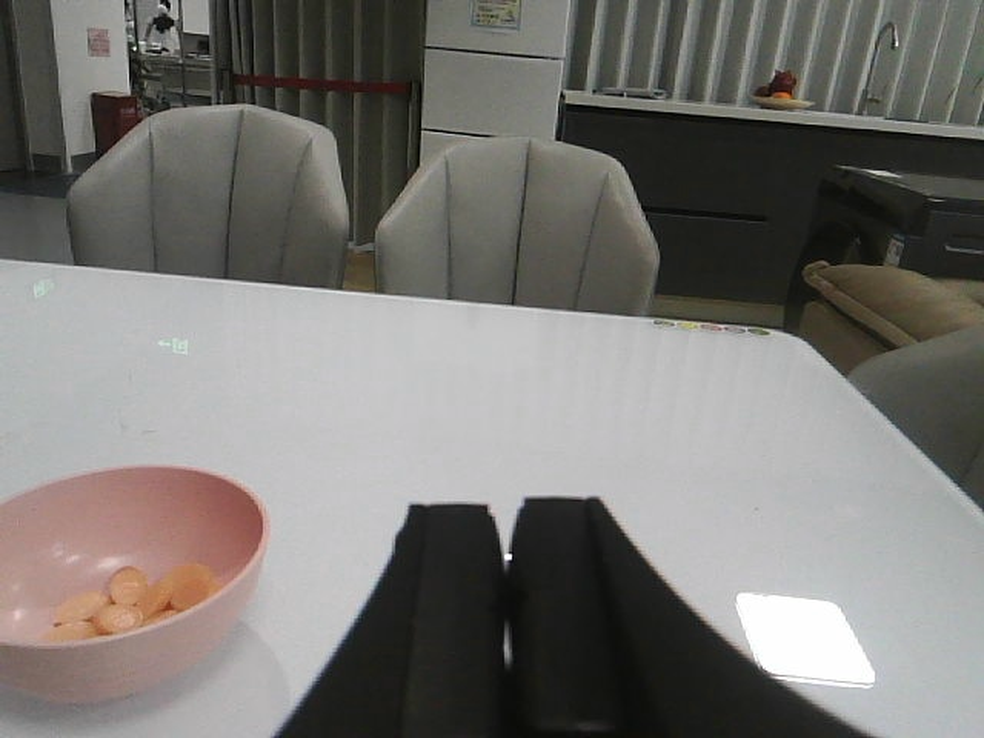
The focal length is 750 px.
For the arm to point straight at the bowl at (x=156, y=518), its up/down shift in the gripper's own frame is 14 cm down.
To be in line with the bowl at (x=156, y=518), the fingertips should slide 17 cm left.
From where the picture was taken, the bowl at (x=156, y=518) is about 39 cm away.
